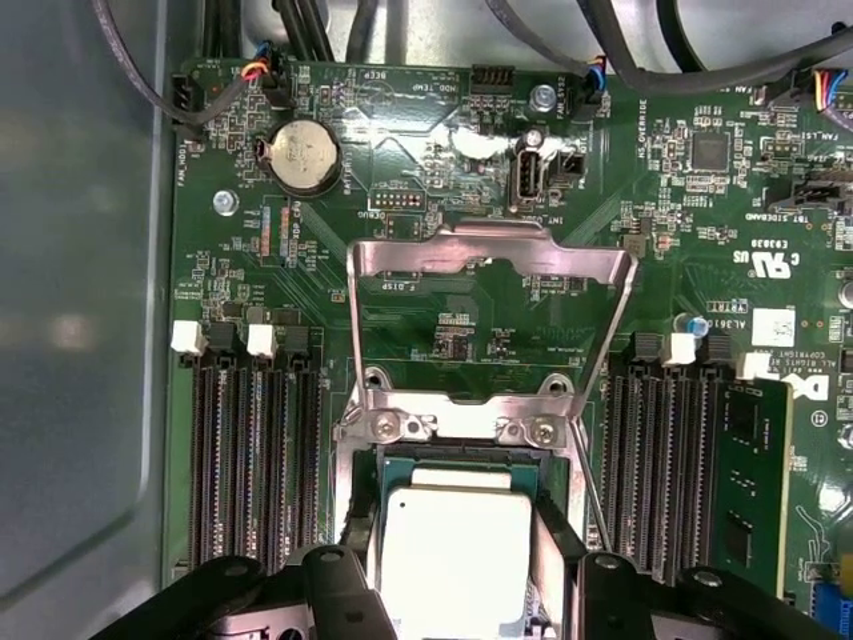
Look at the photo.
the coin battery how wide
2 centimetres
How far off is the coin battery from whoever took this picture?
15 centimetres
